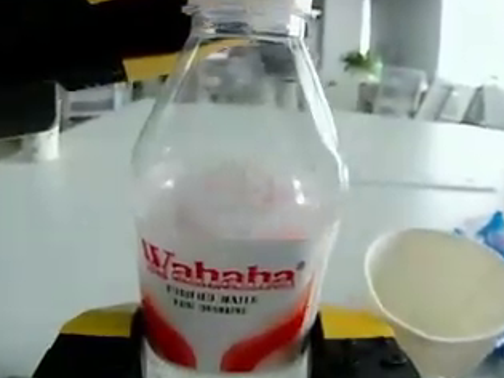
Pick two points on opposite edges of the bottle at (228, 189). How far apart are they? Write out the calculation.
Real size ≈ 4.8 cm
Edge pixels: (135, 195), (346, 182)
Size in pixels = √((346 - 135)² + (195 - 182)²) = 211 px
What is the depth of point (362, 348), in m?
0.074
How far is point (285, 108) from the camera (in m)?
0.071
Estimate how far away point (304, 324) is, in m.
0.082
